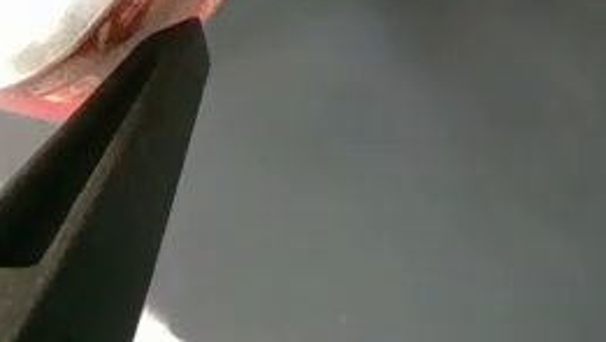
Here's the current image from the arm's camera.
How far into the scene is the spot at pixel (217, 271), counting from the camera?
approximately 17.0 cm
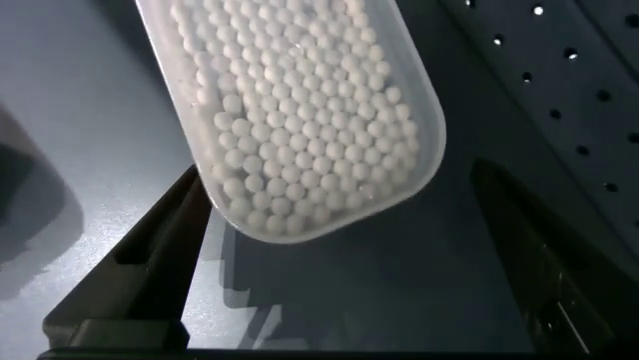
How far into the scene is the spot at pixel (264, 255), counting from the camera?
approximately 14.0 cm
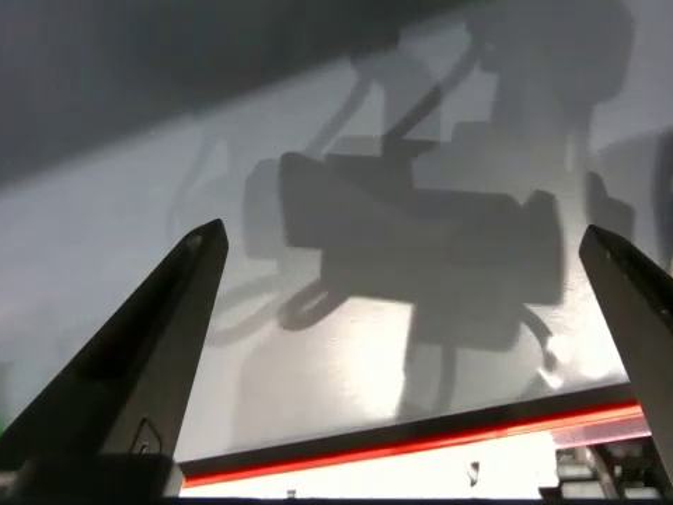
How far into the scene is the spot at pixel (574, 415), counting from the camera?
approximately 15.7 cm
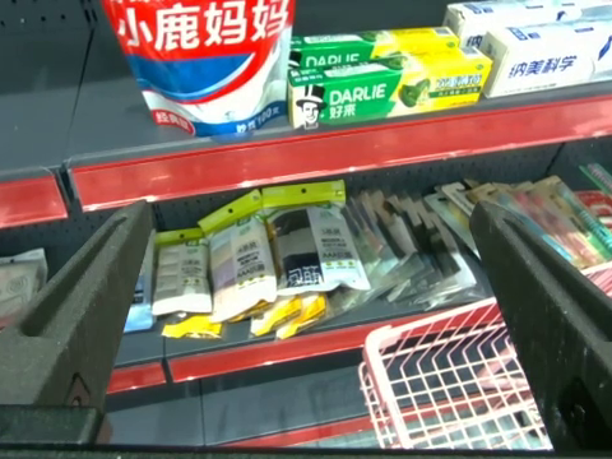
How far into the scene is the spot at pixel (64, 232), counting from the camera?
approximately 74.7 cm
